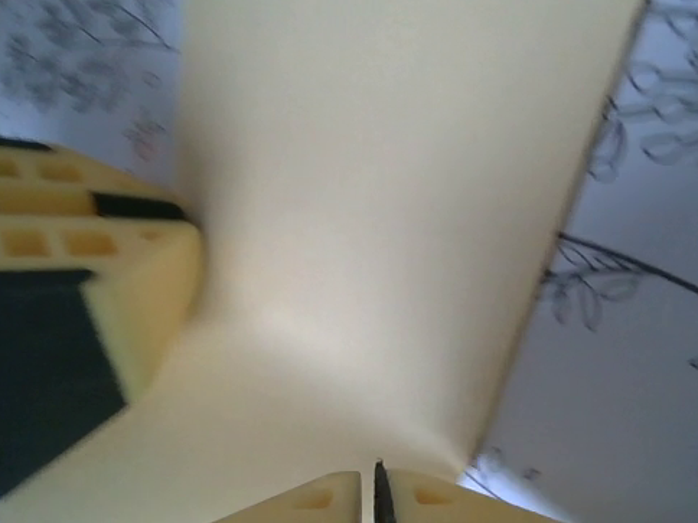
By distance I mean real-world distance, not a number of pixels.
Between the point at x=587, y=69 and the point at x=587, y=479, the distance is 62 mm.
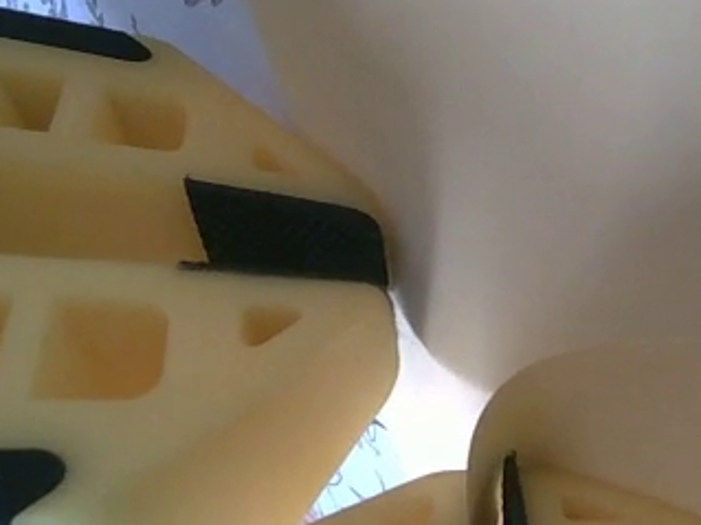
Between the point at x=82, y=436 and the point at x=67, y=273, the distance is 17 mm.
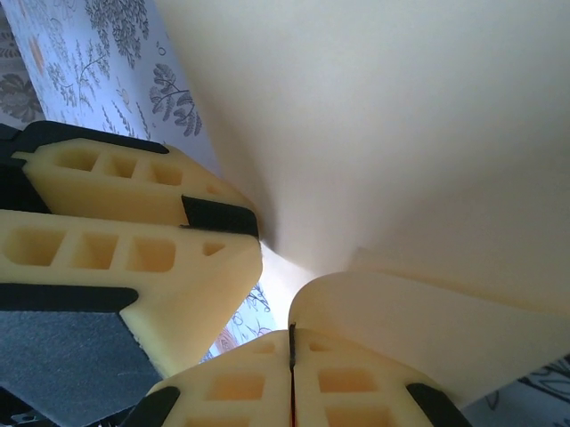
Between the point at x=20, y=92 and the point at x=301, y=56, the distance is 610 mm.
